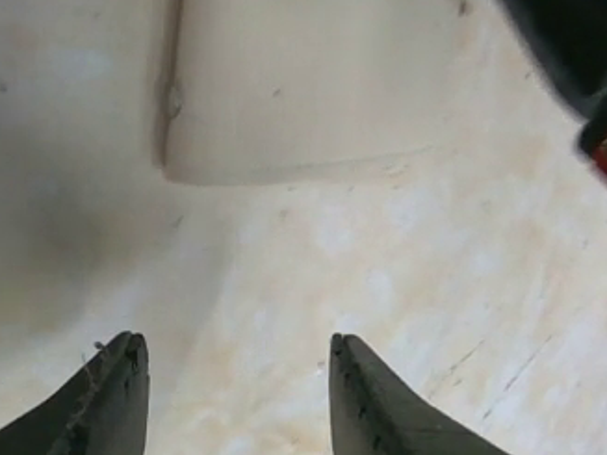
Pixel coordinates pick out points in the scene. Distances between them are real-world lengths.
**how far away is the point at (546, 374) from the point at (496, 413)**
Looks like 3.5 cm.

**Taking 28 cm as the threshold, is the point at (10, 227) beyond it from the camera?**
no

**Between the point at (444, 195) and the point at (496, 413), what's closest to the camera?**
That's the point at (444, 195).

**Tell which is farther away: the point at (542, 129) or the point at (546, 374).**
The point at (546, 374) is more distant.

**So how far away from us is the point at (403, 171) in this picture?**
I'd say 21.8 cm.

